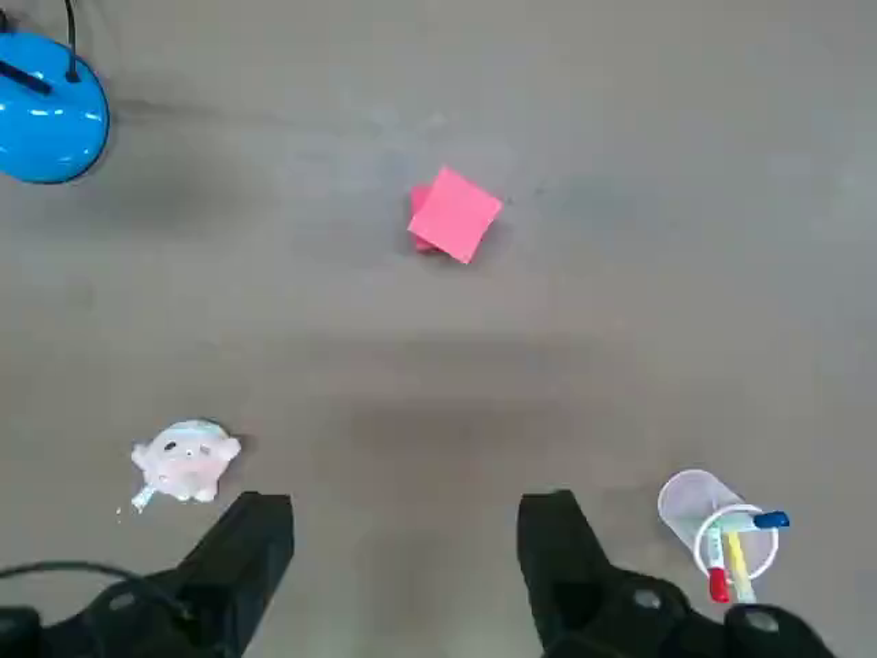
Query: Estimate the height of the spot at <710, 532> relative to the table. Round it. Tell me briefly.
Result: Its height is 6 cm.
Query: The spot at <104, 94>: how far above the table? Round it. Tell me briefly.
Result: It's 0 cm up.
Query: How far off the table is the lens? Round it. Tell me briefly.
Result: It's 58 cm up.
